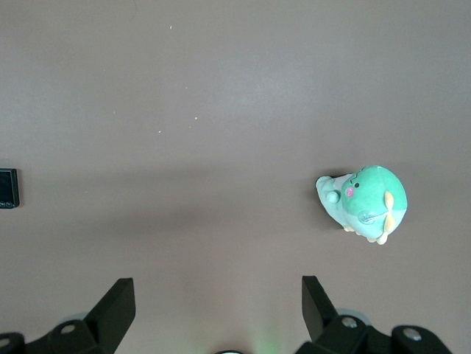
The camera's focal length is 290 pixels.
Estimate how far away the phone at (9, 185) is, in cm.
61.6
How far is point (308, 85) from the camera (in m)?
0.585
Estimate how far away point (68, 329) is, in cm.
10.3
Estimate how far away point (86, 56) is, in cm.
55.8
